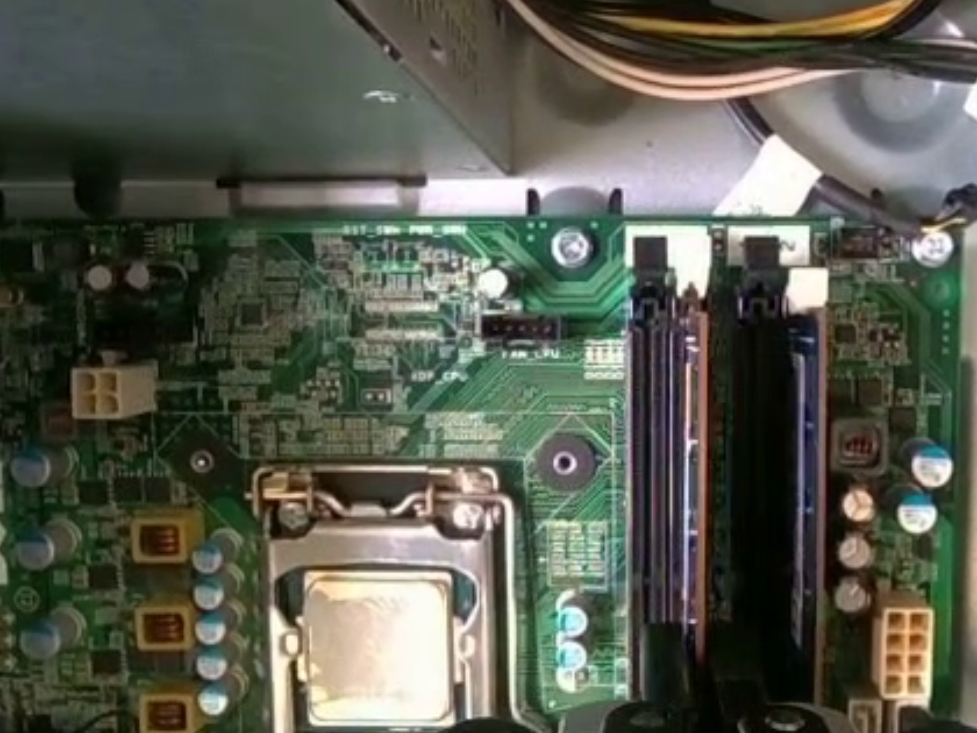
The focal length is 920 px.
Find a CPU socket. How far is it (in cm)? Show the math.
Pixel: (387, 557)
Edge pixels: (269, 625), (510, 615)
Size in the image = sqrt((510 - 269)^2 + (625 - 615)^2) = 241 px
True size: about 4.9 cm
Depth = focal length * true size / size in the image = 920 * 4.9 / 241 = 18.7 cm
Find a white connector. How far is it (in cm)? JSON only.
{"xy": [103, 389], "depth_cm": 17.7}
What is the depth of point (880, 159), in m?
0.193
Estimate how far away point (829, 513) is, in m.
0.179
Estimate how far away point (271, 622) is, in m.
0.187
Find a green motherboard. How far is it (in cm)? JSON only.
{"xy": [254, 503], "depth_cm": 18.5}
